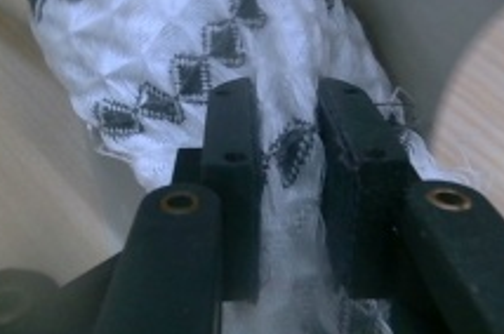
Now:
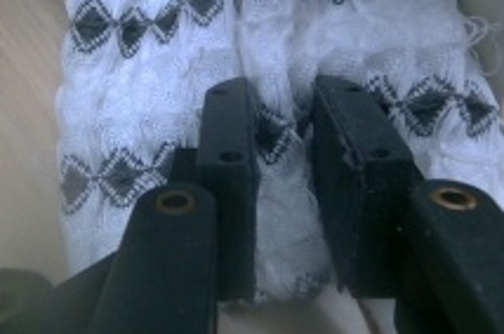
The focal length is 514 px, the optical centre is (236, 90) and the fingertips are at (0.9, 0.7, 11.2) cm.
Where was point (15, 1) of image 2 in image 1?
[31, 122]
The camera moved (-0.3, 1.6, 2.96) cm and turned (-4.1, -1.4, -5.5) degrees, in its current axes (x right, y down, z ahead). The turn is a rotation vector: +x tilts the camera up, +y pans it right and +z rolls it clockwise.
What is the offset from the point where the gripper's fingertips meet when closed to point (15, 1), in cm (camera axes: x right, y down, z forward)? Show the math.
Match in image 1: (31, 122)
Lens distortion: small
Without the rotation = (31, 122) rotated by (4.1, 1.4, 5.5) degrees = (45, 66)
Disparity in y = 66 - 1 = 65 px
Pixels from centre = 66 - 90 = -24 px
Depth = (focal length * move down - pixels from centre * move ahead) / disparity = (514 * 1.6 - (-24) * 2.96) / 65 = (822.4 - (-71.04)) / 65 = 893.44 / 65 = 13.7 cm
Right of the camera = (x - centre x) * depth / focal length = (15 - 236) * 13.7 / 514 = -5.9 cm
Down from the camera = (y - centre y) * depth / focal length = (1 - 90) * 13.7 / 514 = -2.4 cm
From the fingertips = (right, down, depth) - fingertips = (-5.9, -2.4, 13.7) - (0.9, 0.7, 11.2) = (-6.8, -3.1, 2.5) cm
Is that point where the fingertips would close? no
